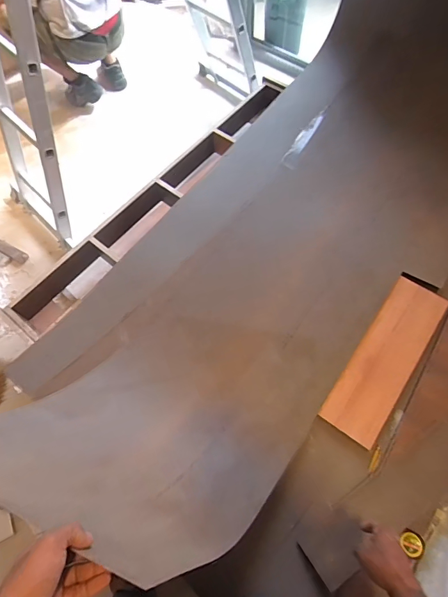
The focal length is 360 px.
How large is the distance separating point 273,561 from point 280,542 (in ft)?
0.14

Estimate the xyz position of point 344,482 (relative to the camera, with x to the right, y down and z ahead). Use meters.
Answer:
(0.313, 0.481, 0.927)

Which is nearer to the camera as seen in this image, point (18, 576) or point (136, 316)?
point (18, 576)

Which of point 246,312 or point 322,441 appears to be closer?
point 322,441

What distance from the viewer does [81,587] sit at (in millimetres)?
404

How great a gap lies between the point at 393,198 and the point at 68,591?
1.26m

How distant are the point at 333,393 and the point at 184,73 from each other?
6.729 ft

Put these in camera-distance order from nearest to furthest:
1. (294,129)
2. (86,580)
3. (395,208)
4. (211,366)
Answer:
(86,580)
(211,366)
(395,208)
(294,129)

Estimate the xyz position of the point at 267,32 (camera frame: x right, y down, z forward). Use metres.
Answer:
(0.271, -1.646, 2.247)

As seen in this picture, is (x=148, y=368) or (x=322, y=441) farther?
(x=148, y=368)

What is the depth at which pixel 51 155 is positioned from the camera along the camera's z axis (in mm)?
1302

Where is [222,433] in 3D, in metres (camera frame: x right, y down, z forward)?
(-0.005, 0.364, 0.957)

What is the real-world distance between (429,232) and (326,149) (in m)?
0.56

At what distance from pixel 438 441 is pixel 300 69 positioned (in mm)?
1721

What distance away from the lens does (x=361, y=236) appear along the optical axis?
1.24m

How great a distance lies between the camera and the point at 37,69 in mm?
1102

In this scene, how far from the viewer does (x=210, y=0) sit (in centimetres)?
222.1

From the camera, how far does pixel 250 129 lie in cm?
164.0

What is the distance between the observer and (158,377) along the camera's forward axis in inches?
43.28

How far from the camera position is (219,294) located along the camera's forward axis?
3.739ft

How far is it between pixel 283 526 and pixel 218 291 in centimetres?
66.8

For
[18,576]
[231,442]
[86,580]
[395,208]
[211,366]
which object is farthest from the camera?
[395,208]

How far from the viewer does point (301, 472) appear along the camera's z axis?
94.0 cm
